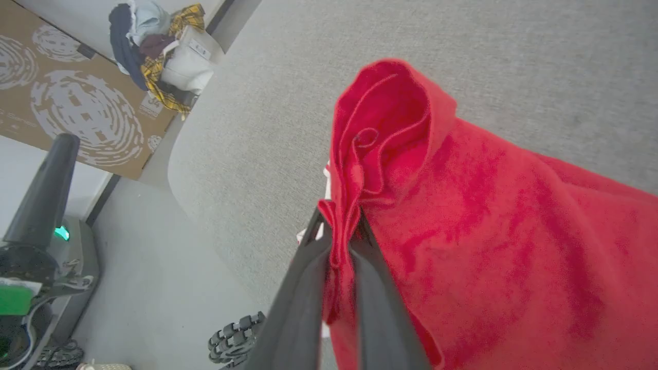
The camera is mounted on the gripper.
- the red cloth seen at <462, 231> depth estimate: 5.2in
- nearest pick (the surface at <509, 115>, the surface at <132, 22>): The surface at <509, 115>
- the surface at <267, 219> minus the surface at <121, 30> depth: -28.6in
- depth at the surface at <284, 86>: 11.8in
